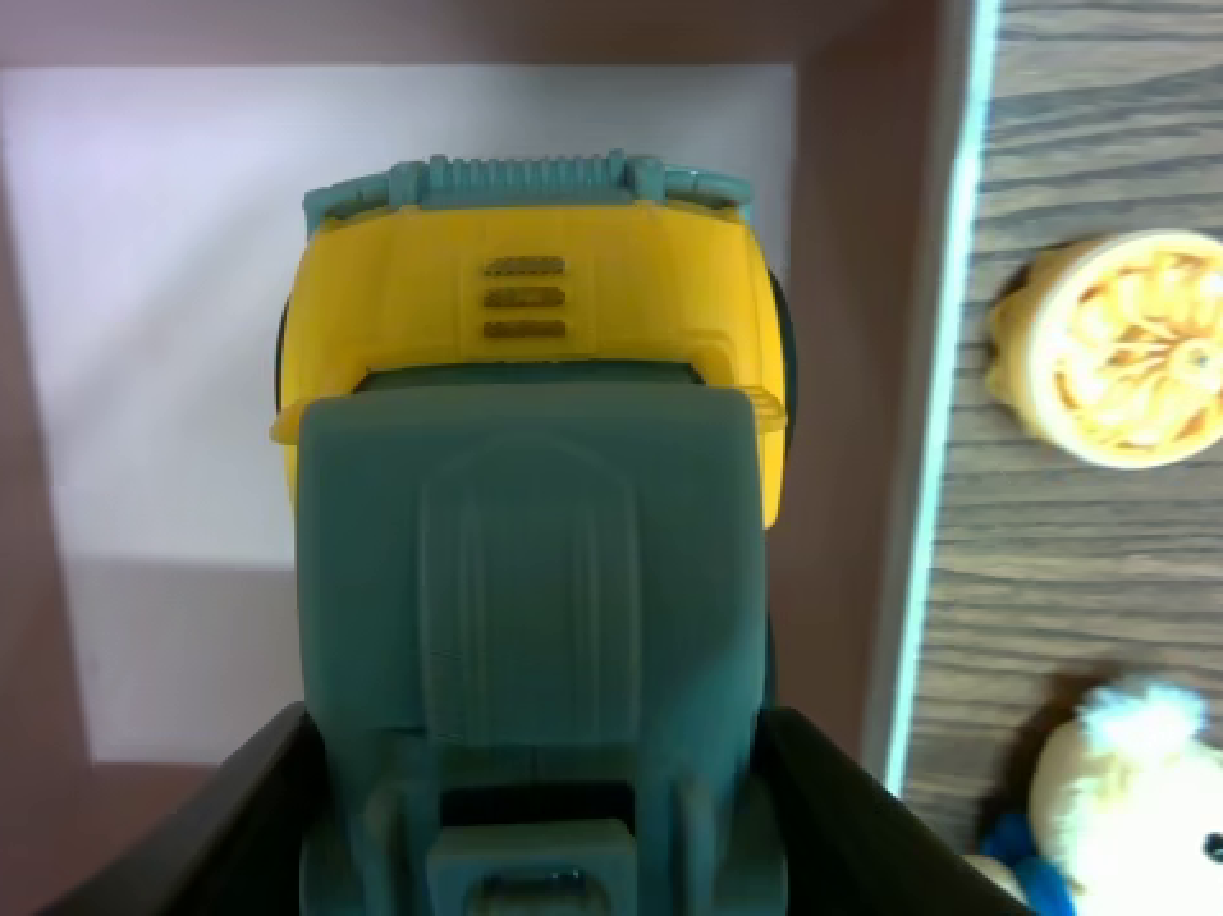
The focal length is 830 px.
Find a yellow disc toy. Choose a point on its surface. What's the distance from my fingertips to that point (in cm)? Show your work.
Where the fingertips would meet: pixel (535, 756), depth ≈ 9.5 cm
Yellow disc toy: pixel (1134, 328), depth ≈ 17.9 cm
Forward = object depth − fingertip depth = 17.9 − 9.5 = 8.4 cm
Right of the fingertips ≈ 13.0 cm
Down from the fingertips ≈ -6.2 cm
Straight-line distance = √(forward² + right² + down²) = √(8.4² + 13.0² + (-6.2)²) = 16.7 cm
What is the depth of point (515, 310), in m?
0.08
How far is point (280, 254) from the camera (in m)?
0.20
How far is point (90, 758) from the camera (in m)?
0.24
